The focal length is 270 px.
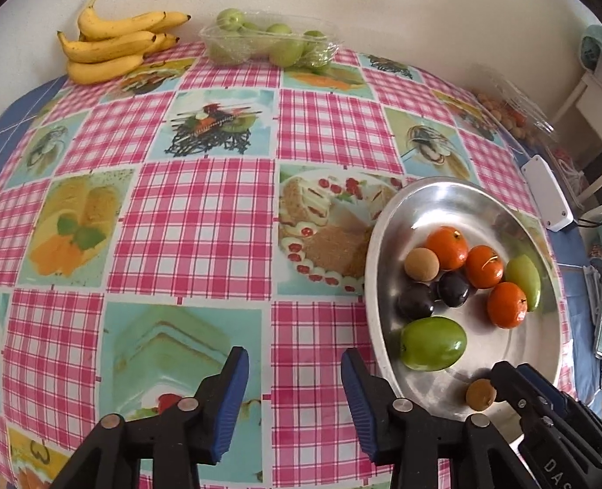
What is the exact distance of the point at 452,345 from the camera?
14.3 cm

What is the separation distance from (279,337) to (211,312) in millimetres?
47

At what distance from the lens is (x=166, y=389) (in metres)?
0.13

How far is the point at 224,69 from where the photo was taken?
29.9 centimetres

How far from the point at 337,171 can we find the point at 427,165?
110 millimetres

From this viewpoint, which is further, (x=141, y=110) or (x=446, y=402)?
(x=141, y=110)

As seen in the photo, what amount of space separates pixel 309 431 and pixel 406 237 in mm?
157

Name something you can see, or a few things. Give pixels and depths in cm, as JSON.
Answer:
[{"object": "cloth", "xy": [196, 229], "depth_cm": 18.7}]

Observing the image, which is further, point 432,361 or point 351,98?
point 351,98

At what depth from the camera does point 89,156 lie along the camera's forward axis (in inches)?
8.22

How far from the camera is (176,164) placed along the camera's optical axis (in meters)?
0.21

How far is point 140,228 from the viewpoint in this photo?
182 millimetres

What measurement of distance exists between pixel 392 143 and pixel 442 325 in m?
0.20

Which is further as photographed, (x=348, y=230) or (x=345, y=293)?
(x=348, y=230)

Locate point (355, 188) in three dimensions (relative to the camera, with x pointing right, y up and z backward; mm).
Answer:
(47, 49, -224)

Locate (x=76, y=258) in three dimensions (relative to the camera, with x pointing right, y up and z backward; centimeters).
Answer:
(-18.0, -0.3, -16.1)

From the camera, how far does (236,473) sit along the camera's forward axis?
11.3 cm

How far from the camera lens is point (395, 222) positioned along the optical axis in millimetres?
185
